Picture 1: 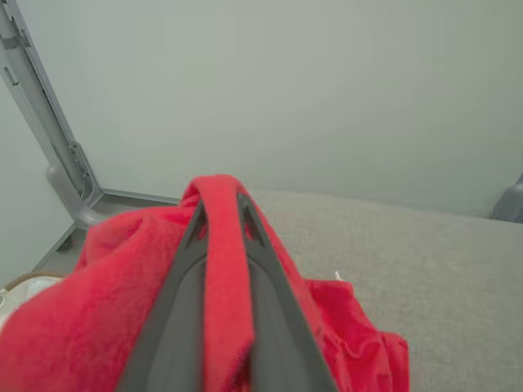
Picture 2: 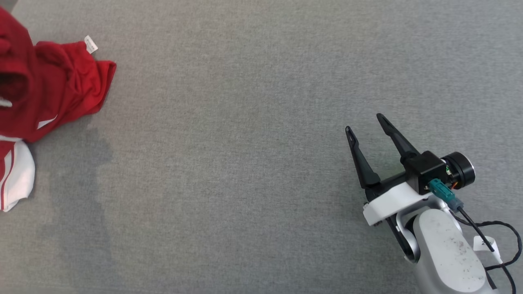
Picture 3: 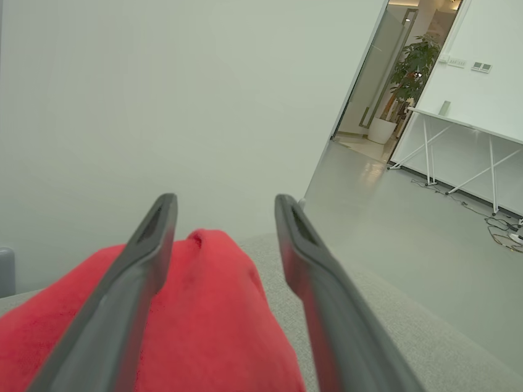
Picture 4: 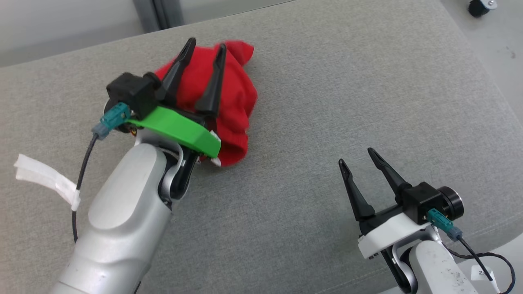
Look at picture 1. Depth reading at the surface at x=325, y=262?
31.8 centimeters
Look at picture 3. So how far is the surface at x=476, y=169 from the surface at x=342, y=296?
380.4 centimeters
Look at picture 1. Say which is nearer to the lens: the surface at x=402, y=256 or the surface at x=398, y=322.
the surface at x=398, y=322
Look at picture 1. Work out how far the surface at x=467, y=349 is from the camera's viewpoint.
23.9 centimeters
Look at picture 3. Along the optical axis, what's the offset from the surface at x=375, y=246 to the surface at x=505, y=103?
113.6 centimeters
